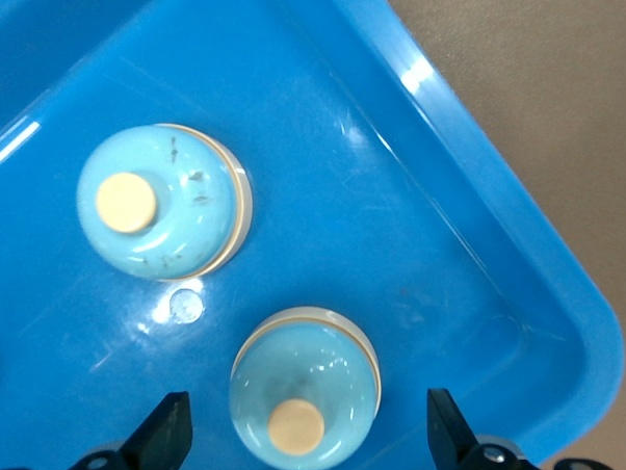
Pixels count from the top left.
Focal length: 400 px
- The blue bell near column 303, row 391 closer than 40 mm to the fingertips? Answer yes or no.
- Yes
